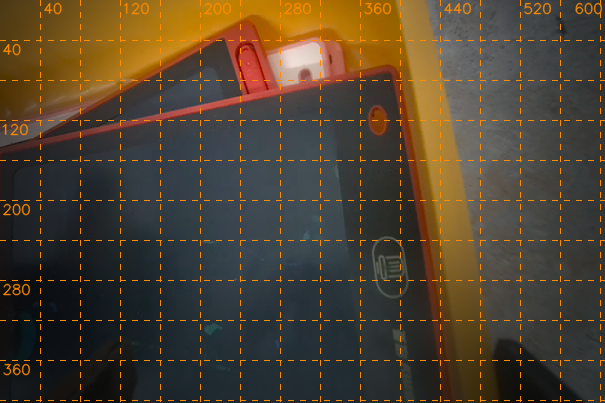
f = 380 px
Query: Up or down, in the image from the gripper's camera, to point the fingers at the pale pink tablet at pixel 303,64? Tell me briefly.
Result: Go up.
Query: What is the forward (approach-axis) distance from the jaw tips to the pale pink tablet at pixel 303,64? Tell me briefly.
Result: I'd say 106 mm.
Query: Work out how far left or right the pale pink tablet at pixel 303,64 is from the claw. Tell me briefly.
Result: Estimate: 8 mm left.
